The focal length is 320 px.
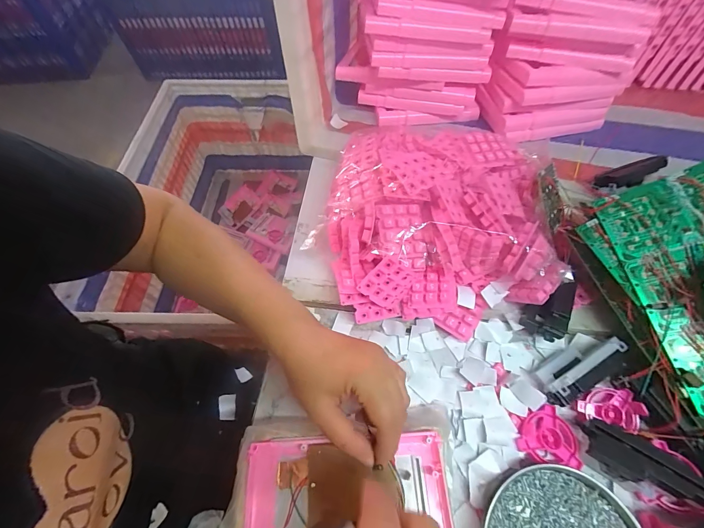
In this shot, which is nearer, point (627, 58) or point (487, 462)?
point (487, 462)

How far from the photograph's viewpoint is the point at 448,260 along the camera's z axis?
33.9 centimetres

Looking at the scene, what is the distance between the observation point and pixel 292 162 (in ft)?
4.288

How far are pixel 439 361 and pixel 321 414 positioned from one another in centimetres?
15.9

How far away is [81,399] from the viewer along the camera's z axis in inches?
8.36

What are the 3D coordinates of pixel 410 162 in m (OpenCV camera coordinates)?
(0.064, -0.112, 0.354)

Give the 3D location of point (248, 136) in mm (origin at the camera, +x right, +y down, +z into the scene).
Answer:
(-386, -475, 1203)

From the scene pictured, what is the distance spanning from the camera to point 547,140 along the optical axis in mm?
491

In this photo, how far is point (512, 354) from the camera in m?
0.350

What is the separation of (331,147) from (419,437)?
396 mm

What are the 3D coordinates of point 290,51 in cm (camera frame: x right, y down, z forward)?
(-7.1, -24.6, 37.3)

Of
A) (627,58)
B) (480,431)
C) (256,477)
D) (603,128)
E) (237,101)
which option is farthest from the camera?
(237,101)

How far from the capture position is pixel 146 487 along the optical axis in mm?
323

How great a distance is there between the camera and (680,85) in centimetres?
53.5

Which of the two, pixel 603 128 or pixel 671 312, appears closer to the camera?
pixel 671 312

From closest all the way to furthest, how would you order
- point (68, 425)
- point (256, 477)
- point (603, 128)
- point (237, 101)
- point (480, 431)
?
point (68, 425) → point (256, 477) → point (480, 431) → point (603, 128) → point (237, 101)

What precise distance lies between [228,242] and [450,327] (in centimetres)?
25.9

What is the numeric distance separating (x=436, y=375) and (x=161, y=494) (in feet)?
1.000

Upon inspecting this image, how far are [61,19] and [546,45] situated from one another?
227.8 centimetres

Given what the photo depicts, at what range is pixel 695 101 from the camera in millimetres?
544

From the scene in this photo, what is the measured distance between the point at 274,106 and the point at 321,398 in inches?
42.36

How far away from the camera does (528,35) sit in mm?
413
